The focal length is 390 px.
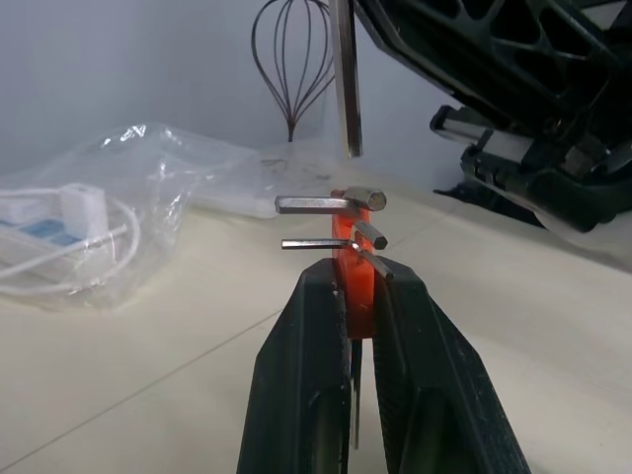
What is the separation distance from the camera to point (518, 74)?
8.5 centimetres

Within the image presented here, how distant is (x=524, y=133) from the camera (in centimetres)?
10.0

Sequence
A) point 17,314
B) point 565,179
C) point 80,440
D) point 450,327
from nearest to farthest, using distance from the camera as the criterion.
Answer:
point 450,327 < point 565,179 < point 80,440 < point 17,314

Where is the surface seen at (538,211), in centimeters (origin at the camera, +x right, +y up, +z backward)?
(6.3, 0.7, -11.0)

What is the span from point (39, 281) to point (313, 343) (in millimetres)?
379

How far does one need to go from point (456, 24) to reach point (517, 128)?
0.120 feet

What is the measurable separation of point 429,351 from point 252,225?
43.8 cm

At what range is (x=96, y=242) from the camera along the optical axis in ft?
1.206

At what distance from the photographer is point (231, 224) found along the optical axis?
19.10 inches

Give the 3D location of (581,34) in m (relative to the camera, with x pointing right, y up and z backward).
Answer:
(0.058, 0.045, -0.084)

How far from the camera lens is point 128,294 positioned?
0.356m

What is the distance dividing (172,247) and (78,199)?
0.102 m

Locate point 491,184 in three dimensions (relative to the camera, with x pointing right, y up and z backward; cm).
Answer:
(5.0, 1.5, -11.0)

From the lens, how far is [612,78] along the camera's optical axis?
3.43 inches

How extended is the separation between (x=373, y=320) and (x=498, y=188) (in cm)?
5.7

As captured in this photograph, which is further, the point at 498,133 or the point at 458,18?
the point at 498,133

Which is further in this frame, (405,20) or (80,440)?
(80,440)

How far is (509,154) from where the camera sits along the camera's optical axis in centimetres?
10.6

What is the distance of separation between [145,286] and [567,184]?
36.2 centimetres

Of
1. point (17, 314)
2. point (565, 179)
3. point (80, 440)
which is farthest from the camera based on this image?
point (17, 314)

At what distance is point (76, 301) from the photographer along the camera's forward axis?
0.335 m

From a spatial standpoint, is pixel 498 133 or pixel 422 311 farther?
pixel 498 133

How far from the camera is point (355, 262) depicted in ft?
0.280
